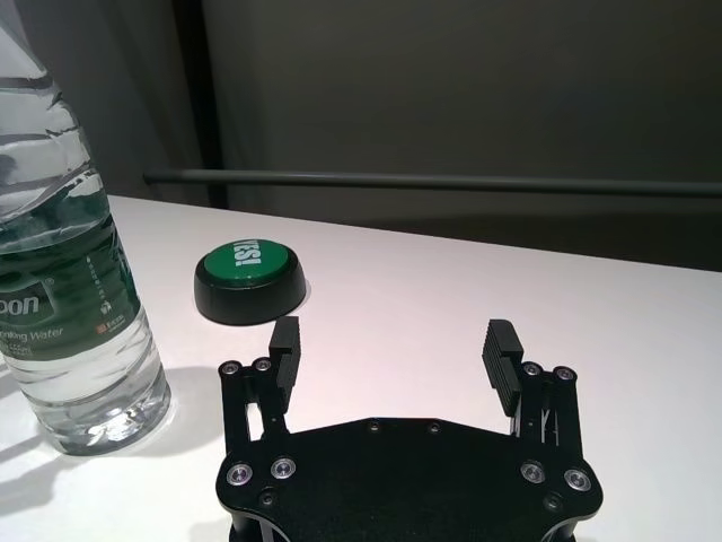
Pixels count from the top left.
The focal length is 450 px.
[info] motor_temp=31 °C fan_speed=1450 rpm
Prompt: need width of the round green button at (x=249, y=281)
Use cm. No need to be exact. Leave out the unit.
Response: 8

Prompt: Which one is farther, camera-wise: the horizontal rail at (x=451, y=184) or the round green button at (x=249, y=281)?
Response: horizontal rail

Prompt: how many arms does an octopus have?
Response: an octopus has eight arms.

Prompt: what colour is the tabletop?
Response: the tabletop is white.

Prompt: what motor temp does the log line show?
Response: 31 °c

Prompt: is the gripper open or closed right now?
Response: the gripper is open, with its two fingers apart.

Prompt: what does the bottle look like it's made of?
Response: it looks like it's made of clear plastic.

